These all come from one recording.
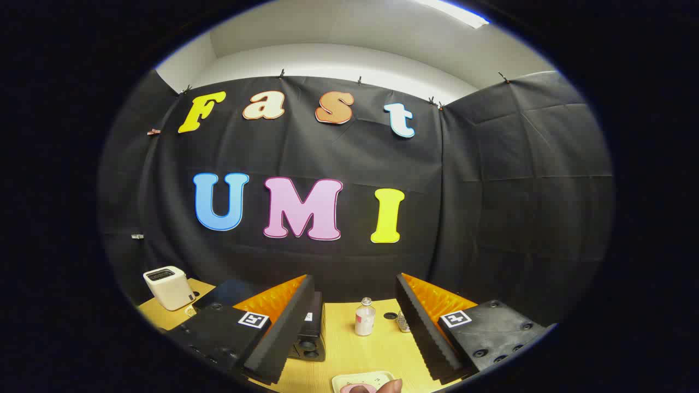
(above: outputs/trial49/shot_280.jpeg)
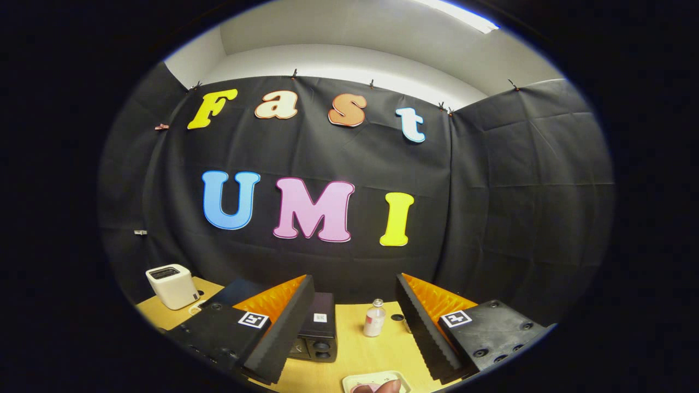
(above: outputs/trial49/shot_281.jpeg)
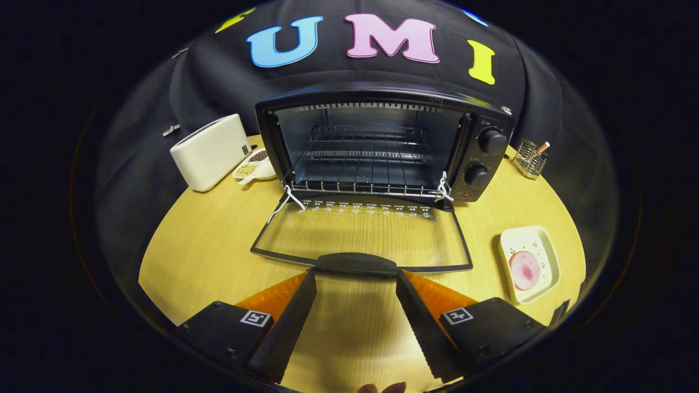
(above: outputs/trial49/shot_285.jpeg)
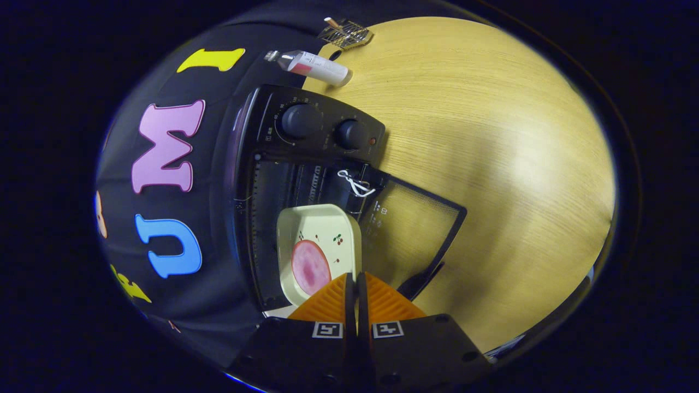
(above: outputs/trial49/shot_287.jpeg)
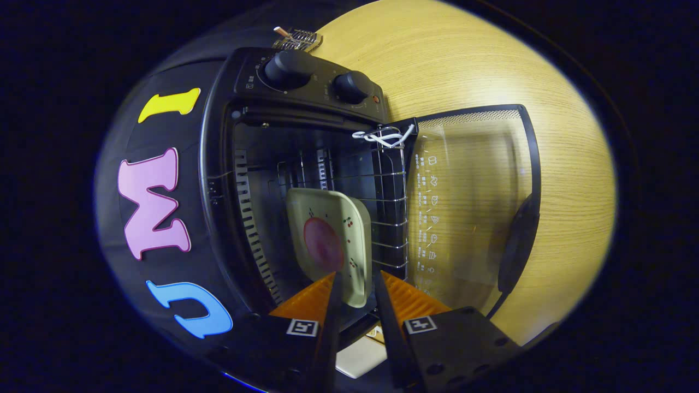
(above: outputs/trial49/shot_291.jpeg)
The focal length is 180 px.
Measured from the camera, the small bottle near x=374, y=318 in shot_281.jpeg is 15.4 inches away.
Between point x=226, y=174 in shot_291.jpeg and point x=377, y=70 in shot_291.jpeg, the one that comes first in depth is point x=226, y=174 in shot_291.jpeg.
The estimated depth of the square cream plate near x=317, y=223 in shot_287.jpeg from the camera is 7.8 inches.
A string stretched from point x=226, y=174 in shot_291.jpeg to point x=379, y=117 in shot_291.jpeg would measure 6.1 inches.
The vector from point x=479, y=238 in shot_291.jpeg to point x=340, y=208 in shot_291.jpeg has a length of 6.5 inches.
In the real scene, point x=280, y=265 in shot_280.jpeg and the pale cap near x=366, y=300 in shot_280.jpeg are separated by 19.3 inches, point to point.
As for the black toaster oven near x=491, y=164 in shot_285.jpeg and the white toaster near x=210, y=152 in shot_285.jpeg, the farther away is the white toaster.
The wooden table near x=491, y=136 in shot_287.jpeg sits 6.0 inches from the camera.
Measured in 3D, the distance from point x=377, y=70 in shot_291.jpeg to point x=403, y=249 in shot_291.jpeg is 10.9 inches.
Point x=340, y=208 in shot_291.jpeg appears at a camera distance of 6.5 inches.
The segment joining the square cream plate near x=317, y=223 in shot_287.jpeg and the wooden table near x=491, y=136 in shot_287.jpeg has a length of 9.4 inches.
